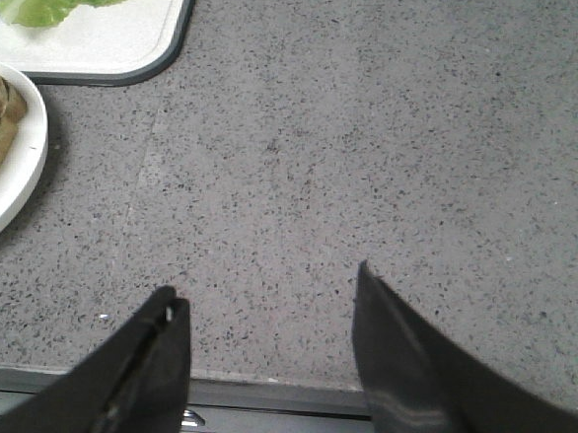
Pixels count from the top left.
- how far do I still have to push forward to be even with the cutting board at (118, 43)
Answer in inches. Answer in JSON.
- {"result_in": 11.5}
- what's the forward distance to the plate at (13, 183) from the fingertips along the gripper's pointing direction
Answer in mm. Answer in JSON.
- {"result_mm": 191}
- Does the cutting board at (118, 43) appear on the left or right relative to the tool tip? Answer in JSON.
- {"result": "left"}
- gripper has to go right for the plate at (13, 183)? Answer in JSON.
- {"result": false}
